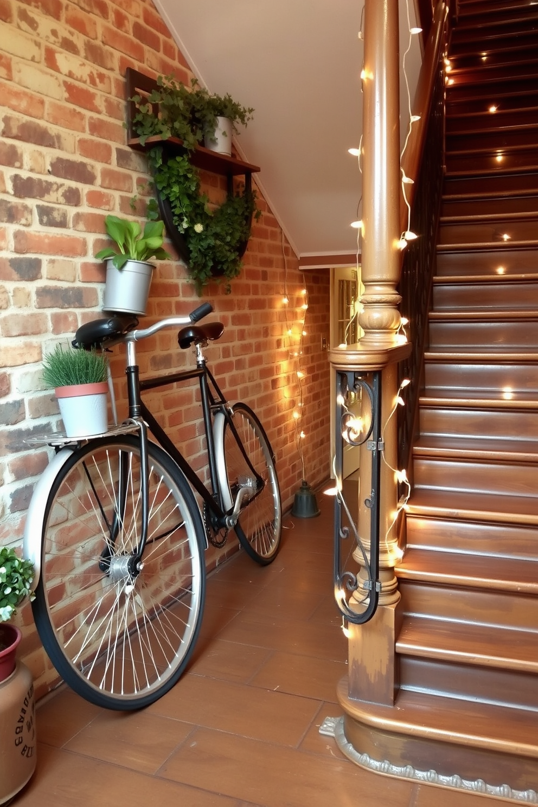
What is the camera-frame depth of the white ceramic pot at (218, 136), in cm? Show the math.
Opposite edges: (219, 116), (219, 154)
Physical size across the line of sight ≈ 15.6 cm
Apparent size = 154 - 116 = 38 px
Focal length ≈ 630 px
Distance from the camera = focal length × physical size / apparent size = 630 × 15.6 / 38 = 258.6 cm
